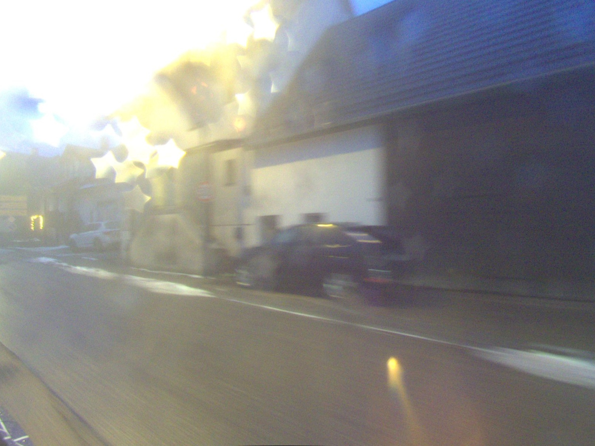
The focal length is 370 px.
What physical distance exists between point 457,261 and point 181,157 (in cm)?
838

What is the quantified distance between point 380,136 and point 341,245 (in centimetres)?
345

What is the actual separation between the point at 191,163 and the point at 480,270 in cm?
801

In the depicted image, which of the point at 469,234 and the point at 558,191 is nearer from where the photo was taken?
the point at 558,191

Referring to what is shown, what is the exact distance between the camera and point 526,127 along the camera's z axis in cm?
700

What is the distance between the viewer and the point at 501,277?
7.26 m

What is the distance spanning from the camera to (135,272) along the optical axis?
11.5 meters

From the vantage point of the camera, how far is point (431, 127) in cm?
805

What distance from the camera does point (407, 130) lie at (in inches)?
330

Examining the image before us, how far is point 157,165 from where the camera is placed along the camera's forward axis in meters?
12.4

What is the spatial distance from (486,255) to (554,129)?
2492 mm

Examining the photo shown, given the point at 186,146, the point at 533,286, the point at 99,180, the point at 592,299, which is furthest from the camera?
the point at 99,180

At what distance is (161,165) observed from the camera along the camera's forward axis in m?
12.4

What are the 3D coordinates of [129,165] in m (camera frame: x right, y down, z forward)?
(-7.47, -2.48, 16.22)

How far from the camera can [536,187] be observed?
6889 millimetres

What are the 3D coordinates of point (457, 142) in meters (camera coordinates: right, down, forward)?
(3.28, -1.60, 7.72)

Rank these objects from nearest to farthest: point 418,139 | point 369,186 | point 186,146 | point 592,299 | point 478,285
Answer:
point 592,299
point 478,285
point 418,139
point 369,186
point 186,146

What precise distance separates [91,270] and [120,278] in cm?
252

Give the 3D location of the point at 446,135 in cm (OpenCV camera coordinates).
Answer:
(310, -178, 785)

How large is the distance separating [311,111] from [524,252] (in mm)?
6844

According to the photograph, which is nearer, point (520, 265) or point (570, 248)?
point (570, 248)

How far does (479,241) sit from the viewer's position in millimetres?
7458

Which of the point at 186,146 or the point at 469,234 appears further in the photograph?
the point at 186,146
